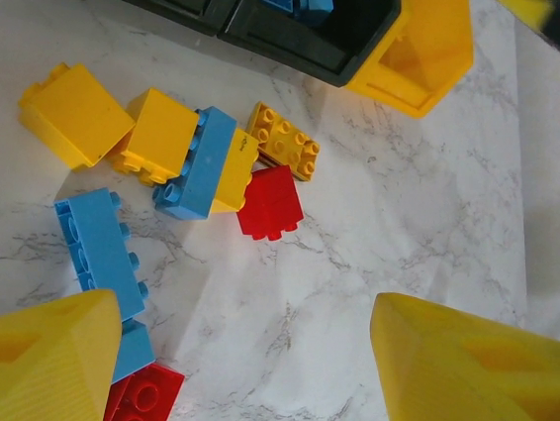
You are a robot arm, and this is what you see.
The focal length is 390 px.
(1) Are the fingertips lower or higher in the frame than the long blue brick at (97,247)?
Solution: Lower
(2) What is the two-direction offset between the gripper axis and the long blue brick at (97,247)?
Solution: 7 cm left, 4 cm down
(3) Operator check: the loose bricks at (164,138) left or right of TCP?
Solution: Left
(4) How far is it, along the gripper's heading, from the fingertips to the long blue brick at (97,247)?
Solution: 7 cm
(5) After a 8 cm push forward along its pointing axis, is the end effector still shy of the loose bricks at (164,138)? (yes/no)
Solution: Yes
